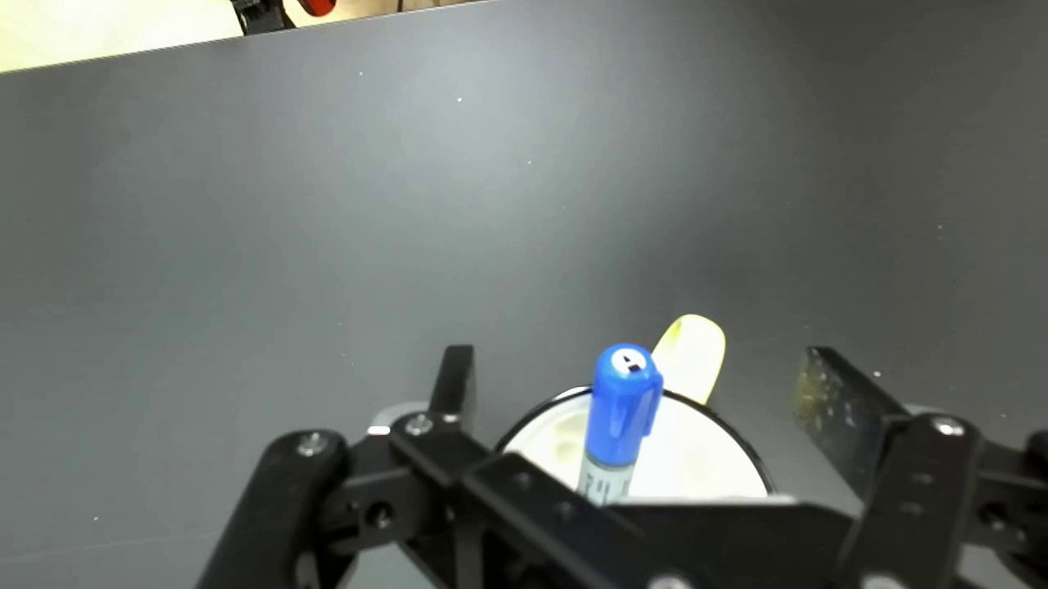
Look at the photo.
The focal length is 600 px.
the blue cap width: 2cm
the blue cap camera depth: 17cm
